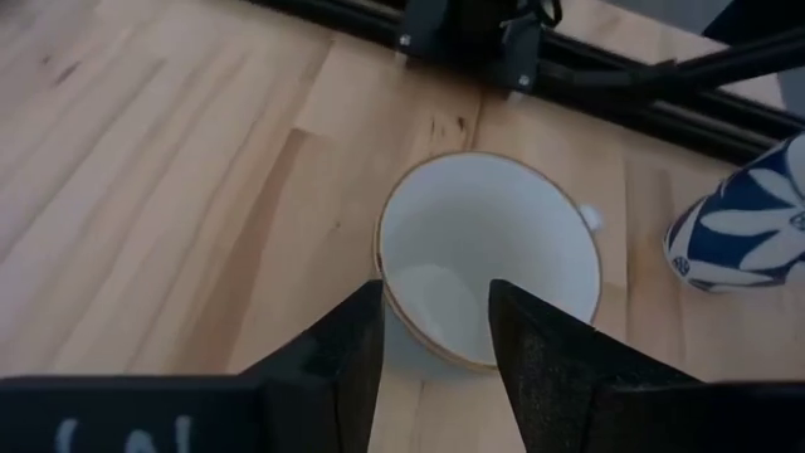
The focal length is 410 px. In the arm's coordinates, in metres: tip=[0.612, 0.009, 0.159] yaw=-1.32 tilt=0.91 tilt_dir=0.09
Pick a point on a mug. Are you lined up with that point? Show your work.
Mug: pixel (733, 244)
Going straight down, the gripper lands at: (371, 397)
Offset right in the picture ≈ 0.225 m
Offset up in the picture ≈ 0.089 m
Picture right, in the arm's axes = (cos(yaw), sin(yaw)) = (cos(-1.32), sin(-1.32)) = (0.248, -0.969)
Picture up, in the arm's axes = (-sin(yaw), cos(yaw)) = (0.969, 0.248)
Move = offset right * picture right + offset up * picture up = 0.225 * (0.248, -0.969) + 0.089 * (0.969, 0.248) = (0.142, -0.196) m
New position = tip + move = (0.612, 0.009) + (0.142, -0.196) = (0.754, -0.187) m
Distance to move = sqrt(0.142^2 + (-0.196)^2) = 0.242 m
Lined up (within 0.02 m)? 0.242 >= 0.02, so no
